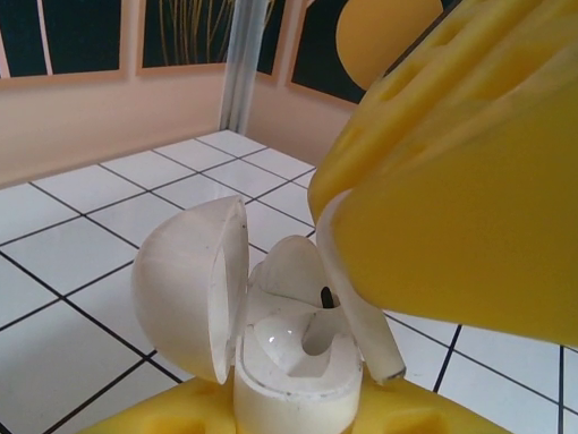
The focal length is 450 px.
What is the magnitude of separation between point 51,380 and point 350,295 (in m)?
0.32

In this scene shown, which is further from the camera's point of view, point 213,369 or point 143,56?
point 143,56

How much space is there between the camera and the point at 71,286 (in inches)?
15.44

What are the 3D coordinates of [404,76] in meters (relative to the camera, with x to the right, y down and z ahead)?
(0.021, -0.026, 0.085)

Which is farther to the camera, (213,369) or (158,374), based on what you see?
(158,374)

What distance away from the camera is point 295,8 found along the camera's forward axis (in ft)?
2.58

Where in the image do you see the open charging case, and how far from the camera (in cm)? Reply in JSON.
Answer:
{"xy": [257, 340], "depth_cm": 7.1}

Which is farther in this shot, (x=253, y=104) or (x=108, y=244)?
(x=253, y=104)

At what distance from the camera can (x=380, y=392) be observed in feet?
0.25

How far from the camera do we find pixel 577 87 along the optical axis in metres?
0.04

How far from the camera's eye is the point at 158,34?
0.67 meters

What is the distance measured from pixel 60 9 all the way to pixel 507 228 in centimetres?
61.5

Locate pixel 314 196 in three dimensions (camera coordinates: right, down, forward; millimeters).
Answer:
(4, -3, 76)

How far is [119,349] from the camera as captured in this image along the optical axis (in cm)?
34.3

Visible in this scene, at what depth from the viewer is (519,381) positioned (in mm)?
413

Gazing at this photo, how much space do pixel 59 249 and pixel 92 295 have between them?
0.08m

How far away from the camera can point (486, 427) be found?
65 mm

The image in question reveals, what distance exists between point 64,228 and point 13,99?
182mm
